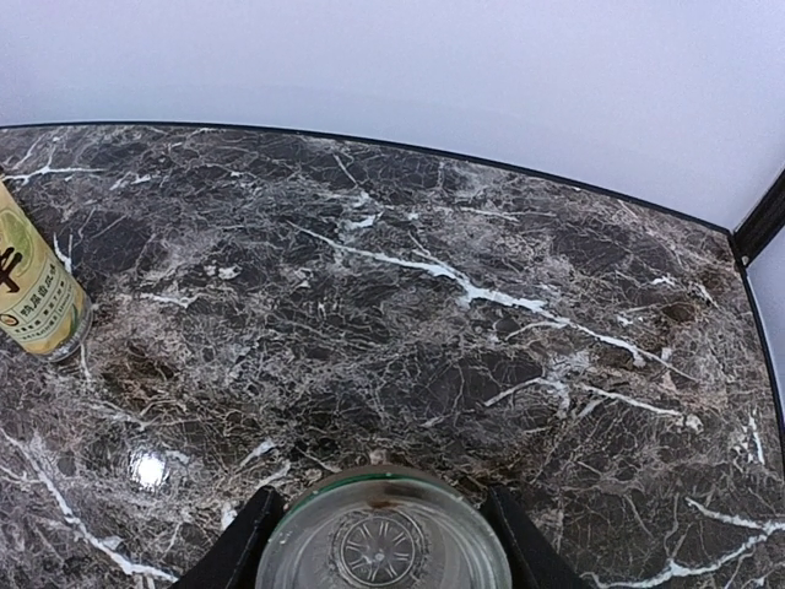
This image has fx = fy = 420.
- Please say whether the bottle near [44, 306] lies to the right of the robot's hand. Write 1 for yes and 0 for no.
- 0
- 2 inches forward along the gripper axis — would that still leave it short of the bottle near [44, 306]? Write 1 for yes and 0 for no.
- 1
